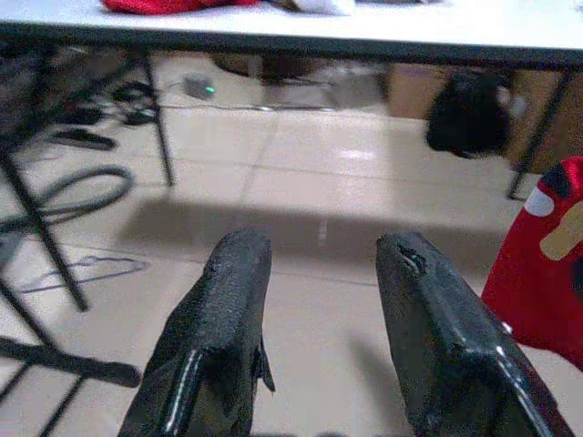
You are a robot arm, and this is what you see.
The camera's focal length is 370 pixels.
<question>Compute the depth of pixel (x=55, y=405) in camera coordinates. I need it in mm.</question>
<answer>Roughly 809 mm from the viewpoint.</answer>
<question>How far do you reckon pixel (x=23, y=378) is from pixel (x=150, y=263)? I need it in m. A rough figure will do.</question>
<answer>My estimate is 0.40 m.</answer>
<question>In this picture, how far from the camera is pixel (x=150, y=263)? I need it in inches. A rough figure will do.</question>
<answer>It's 44 in away.</answer>
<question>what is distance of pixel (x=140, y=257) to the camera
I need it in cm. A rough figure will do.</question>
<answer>I'd estimate 114 cm.</answer>
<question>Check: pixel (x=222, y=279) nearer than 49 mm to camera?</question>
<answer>No.</answer>
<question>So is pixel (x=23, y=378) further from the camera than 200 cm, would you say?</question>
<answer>No.</answer>
